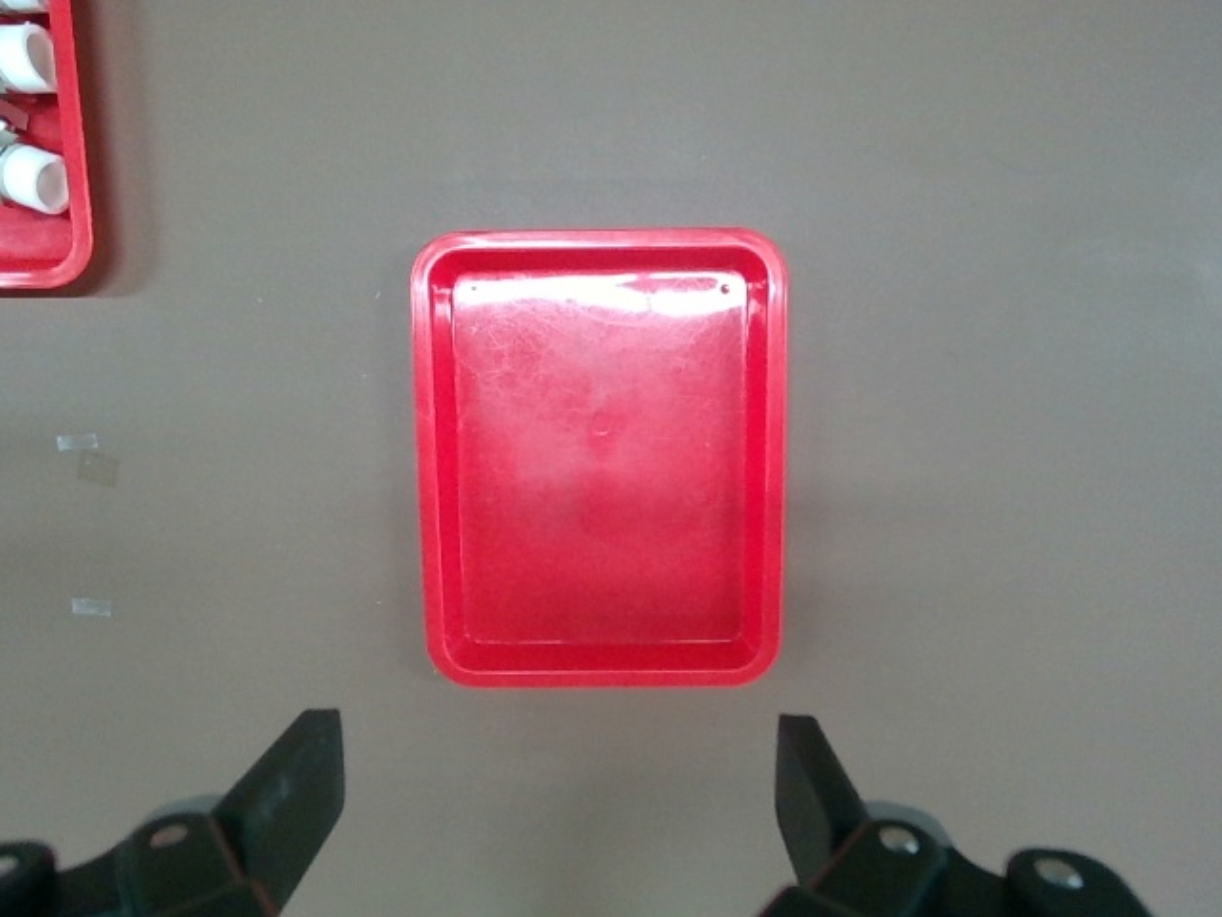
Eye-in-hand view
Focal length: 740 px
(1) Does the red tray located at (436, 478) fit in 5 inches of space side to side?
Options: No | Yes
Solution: No
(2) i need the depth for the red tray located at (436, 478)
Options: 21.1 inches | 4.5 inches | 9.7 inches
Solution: 21.1 inches
